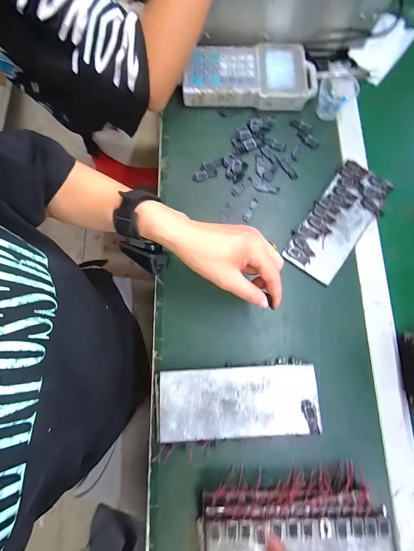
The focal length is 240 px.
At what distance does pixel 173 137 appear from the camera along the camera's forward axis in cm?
40.5

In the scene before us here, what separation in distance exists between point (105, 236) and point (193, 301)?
88.6 cm

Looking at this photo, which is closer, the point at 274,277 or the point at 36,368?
the point at 36,368

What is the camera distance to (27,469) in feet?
0.619

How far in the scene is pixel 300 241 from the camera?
355 mm

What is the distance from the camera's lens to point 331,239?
1.173ft

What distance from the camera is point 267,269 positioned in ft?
0.819

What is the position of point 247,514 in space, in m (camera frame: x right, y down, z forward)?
(0.045, 0.265, 0.264)

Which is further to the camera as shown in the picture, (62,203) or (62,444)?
(62,203)

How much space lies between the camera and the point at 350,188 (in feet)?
1.224

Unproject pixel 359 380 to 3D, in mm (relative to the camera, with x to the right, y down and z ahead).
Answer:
(210, 145, 331)

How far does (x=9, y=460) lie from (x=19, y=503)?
0.110 ft

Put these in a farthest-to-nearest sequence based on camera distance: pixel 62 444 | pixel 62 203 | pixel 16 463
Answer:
1. pixel 62 203
2. pixel 62 444
3. pixel 16 463

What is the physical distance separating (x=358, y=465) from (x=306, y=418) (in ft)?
0.267

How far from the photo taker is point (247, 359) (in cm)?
32.9

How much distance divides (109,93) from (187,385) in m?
0.491

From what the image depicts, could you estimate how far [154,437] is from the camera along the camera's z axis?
1.004 feet

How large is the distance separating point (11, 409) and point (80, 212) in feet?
0.688

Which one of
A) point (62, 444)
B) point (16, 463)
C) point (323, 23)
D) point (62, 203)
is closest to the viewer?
point (16, 463)

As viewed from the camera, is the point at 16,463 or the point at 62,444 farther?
the point at 62,444

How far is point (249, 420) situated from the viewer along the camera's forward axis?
29.9 cm

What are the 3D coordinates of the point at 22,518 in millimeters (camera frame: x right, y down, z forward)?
(-143, 189, 186)

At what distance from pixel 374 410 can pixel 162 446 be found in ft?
0.920
